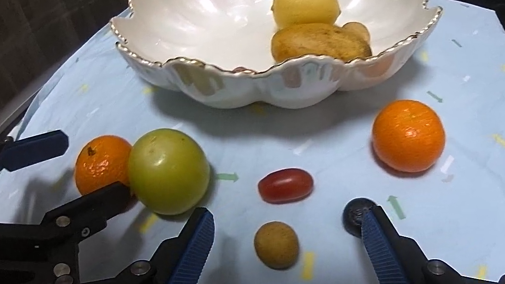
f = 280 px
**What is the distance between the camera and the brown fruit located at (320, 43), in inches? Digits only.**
7.6

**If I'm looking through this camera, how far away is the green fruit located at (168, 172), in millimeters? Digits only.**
131

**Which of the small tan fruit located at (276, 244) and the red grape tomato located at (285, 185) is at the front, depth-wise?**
small tan fruit

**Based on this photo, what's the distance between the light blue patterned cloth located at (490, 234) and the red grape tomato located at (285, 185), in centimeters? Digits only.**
12.5

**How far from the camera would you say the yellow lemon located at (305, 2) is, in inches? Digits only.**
8.5

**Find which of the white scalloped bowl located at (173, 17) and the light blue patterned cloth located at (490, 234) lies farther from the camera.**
white scalloped bowl

